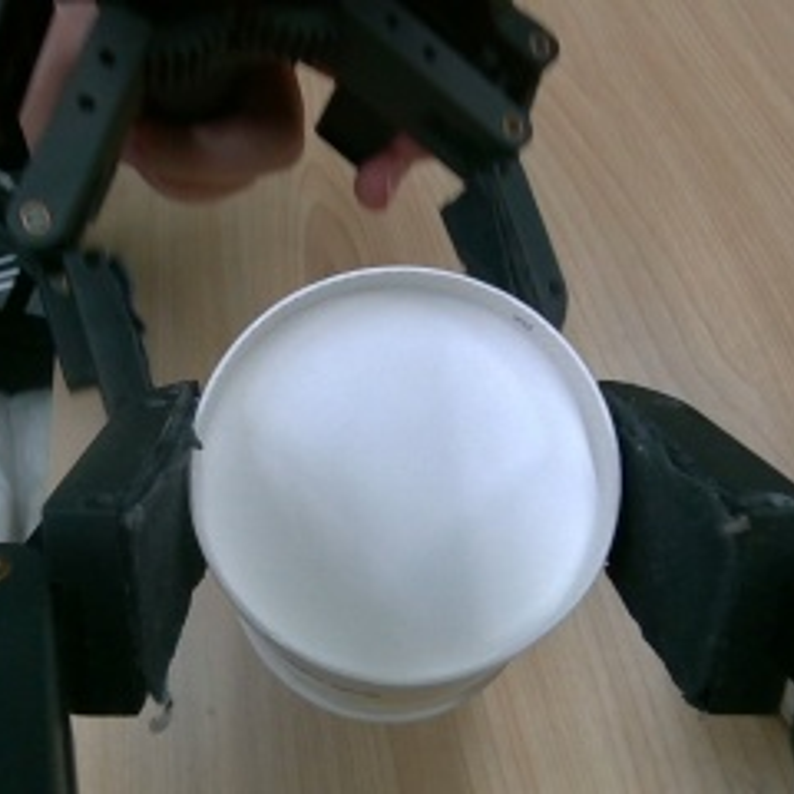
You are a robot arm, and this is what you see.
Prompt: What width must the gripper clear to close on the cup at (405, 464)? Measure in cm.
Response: Close to 5.1 centimeters.

